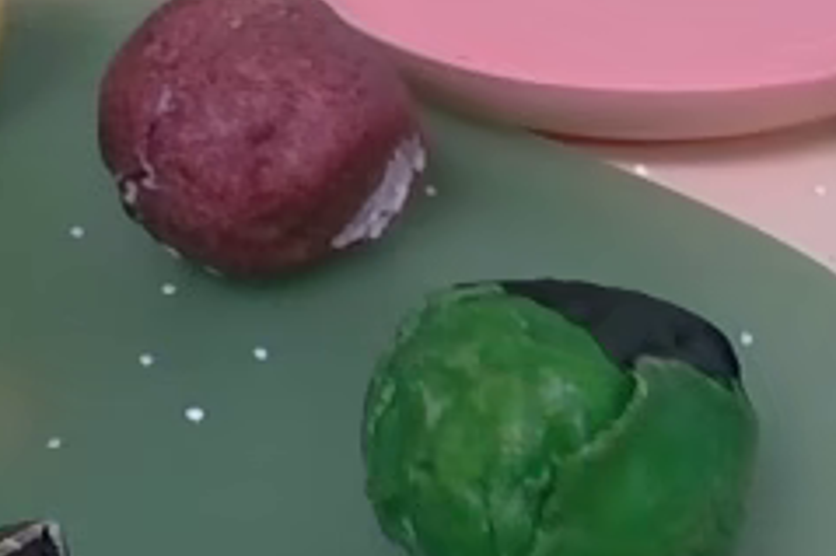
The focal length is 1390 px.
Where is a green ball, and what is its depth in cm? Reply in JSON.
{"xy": [557, 431], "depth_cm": 19.4}
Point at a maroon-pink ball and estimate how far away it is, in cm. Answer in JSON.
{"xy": [257, 124], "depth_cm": 26.3}
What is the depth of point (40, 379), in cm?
28.0
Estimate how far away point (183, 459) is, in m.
0.26
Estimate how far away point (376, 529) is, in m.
0.24
